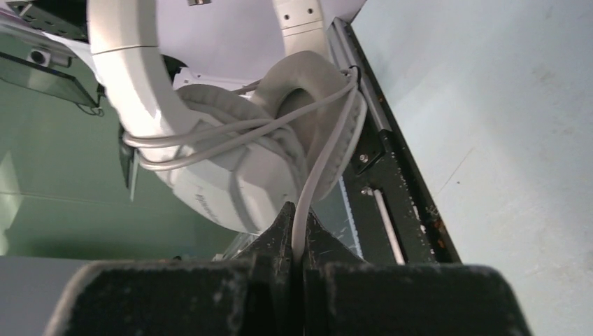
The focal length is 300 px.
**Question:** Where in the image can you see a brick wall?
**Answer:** Can't see any brick wall.

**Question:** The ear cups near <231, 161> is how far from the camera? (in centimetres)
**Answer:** 16

